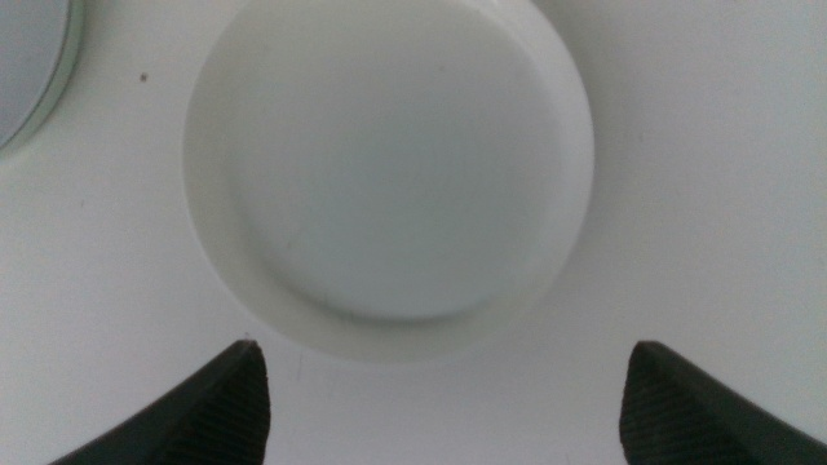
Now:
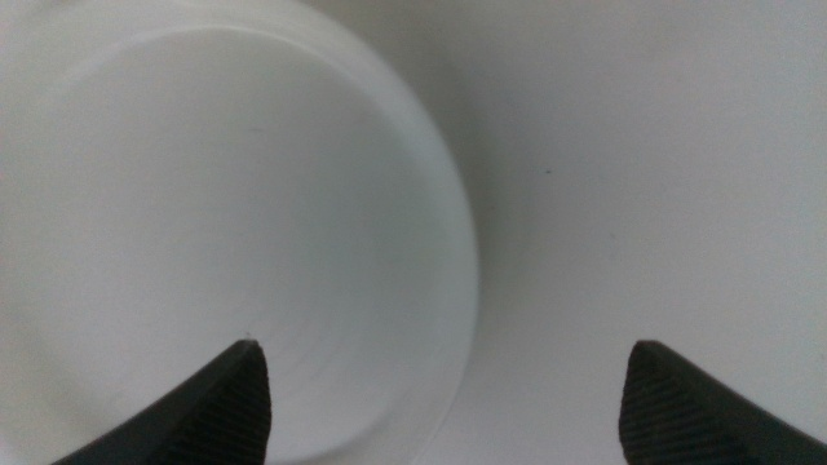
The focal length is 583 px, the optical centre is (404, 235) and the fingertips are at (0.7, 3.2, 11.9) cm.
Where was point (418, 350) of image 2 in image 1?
[516, 260]
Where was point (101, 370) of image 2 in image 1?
[279, 225]
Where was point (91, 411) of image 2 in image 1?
[265, 253]
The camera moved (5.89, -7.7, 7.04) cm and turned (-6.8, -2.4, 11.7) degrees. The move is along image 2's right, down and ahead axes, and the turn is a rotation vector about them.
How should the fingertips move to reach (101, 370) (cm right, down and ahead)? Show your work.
Match in image 1: (279, 225)
Lens distortion: small
With the camera's turn undone = (279, 225) rotated by (6.8, 2.4, -11.7) degrees = (297, 179)
Shift in x = 297 − 101 = 196 px
Pixels from centre = 297 − 404 = -107 px
Depth = (focal length × move right − pixels from centre × move ahead) / shift = (583 × 5.89 − (-107) × 7.04) / 196 = (3433.87 − (-753.28)) / 196 = 4187.15 / 196 = 21.4 cm
Right of the camera = (x − centre x) × depth / focal length = (101 − 404) × 21.4 / 583 = -11.1 cm
Down from the camera = (y − centre y) × depth / focal length = (370 − 235) × 21.4 / 583 = 5.0 cm
Offset = (right, down, depth) − fingertips = (-11.1, 5.0, 21.4) − (0.7, 3.2, 11.9) = (-11.8, 1.8, 9.5) cm
Between the fingers? no
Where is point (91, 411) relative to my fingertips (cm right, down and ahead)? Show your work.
Match in image 1: (265, 253)
Lens distortion: small
With the camera's turn undone = (265, 253) rotated by (6.8, 2.4, -11.7) degrees = (290, 209)
Shift in y = 209 − 411 = -202 px
Pixels from centre = 209 − 235 = -26 px
Depth = (focal length × move down − pixels from centre × move ahead) / shift = (583 × (-7.7) − (-26) × 7.04) / (-202) = (-4489.1 − (-183.04)) / (-202) = -4306.06 / (-202) = 21.3 cm
Right of the camera = (x − centre x) × depth / focal length = (91 − 404) × 21.3 / 583 = -11.4 cm
Down from the camera = (y − centre y) × depth / focal length = (411 − 235) × 21.3 / 583 = 6.4 cm
Offset = (right, down, depth) − fingertips = (-11.4, 6.4, 21.3) − (0.7, 3.2, 11.9) = (-12.1, 3.2, 9.4) cm
Between the fingers? no
